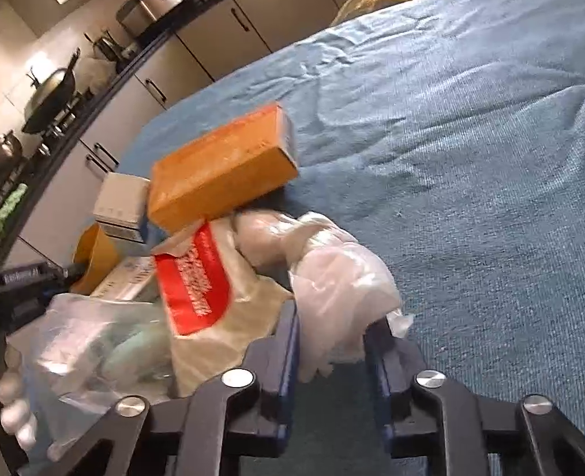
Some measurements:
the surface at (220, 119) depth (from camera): 381 mm
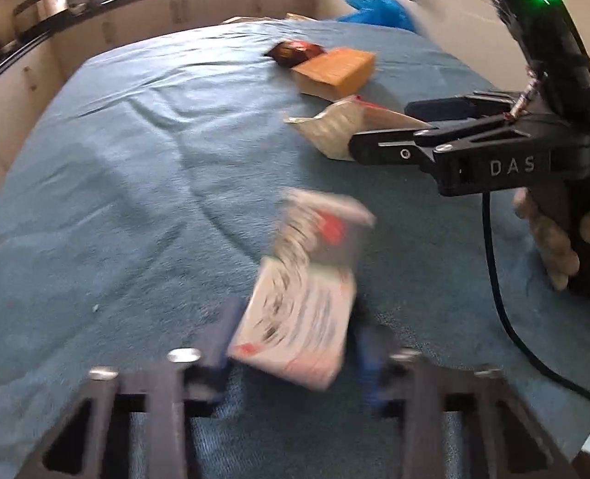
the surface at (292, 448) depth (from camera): 92 mm
